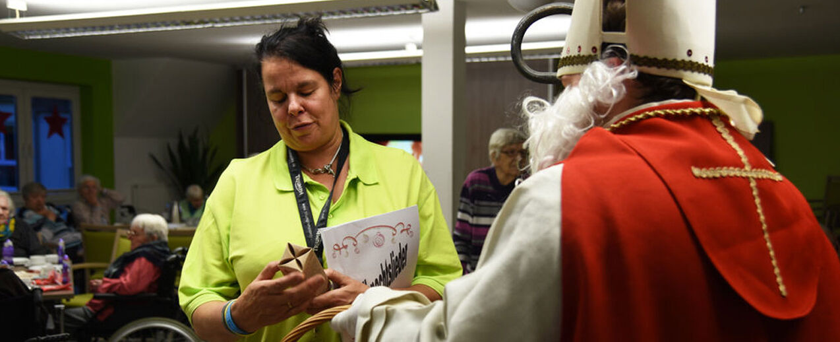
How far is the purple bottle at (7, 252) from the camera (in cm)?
447.3
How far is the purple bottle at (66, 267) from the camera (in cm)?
440.2
